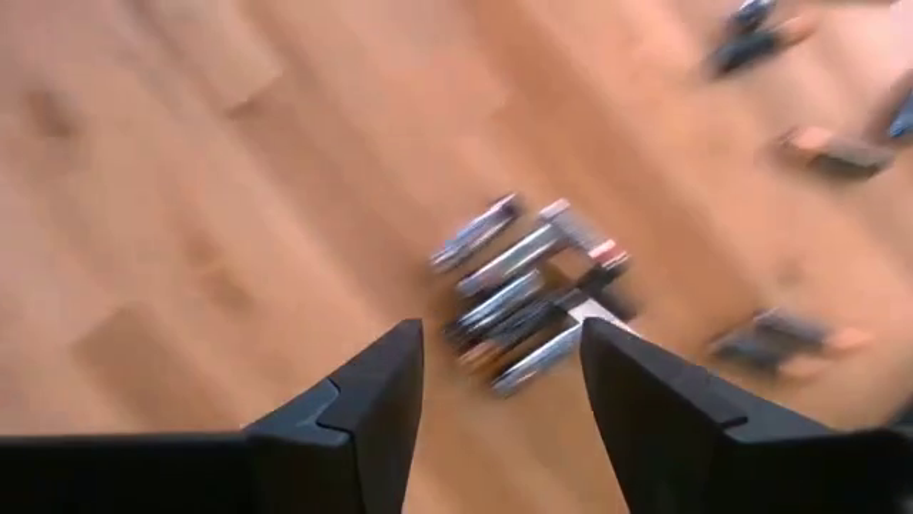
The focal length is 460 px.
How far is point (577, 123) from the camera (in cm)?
25.0
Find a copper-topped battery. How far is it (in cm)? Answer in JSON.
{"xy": [845, 156], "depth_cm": 25.2}
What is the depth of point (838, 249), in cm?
25.1
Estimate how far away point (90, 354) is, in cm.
23.9
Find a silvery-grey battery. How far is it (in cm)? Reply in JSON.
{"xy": [492, 222], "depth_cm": 24.5}
